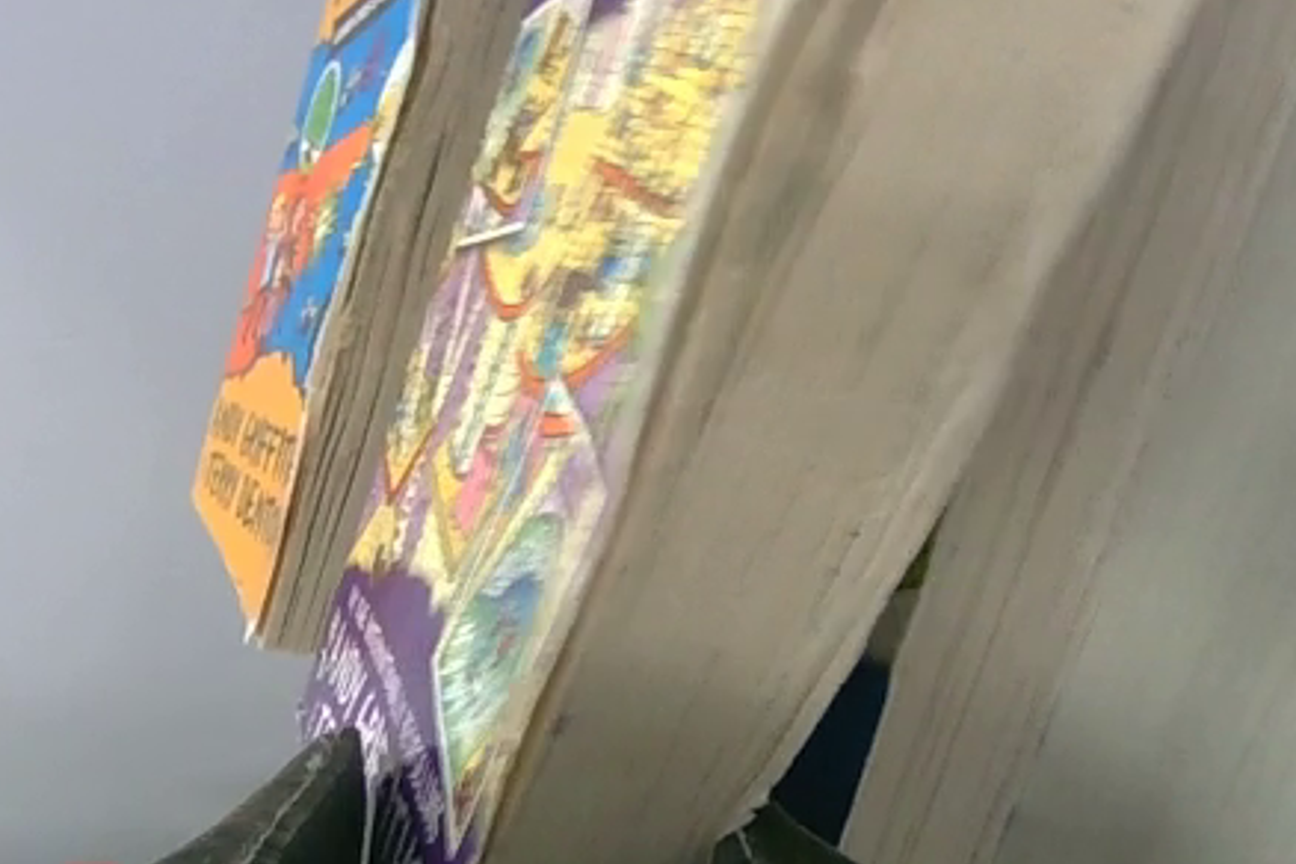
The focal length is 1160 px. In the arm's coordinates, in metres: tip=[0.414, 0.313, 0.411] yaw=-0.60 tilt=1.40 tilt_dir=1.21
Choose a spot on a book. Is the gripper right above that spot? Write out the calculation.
Book: pixel (809, 128)
Spot straight below the gripper: (520, 749)
Gap right in the picture ~ 0.078 m
Gap up in the picture ~ 0.028 m
Picture right, in the arm's axes = (cos(yaw), sin(yaw)) = (cos(-0.60), sin(-0.60)) = (0.825, -0.565)
Picture up, in the arm's axes = (-sin(yaw), cos(yaw)) = (0.565, 0.825)
Move = gap right * picture right + gap up * picture up = 0.078 * (0.825, -0.565) + 0.028 * (0.565, 0.825) = (0.080, -0.021) m
Goal = tip + move = (0.414, 0.313) + (0.080, -0.021) = (0.494, 0.292) m
Distance to move = sqrt(0.080**2 + (-0.021)**2) = 0.083 m
Lined up (within 0.02 m)? 0.083 >= 0.02, so no
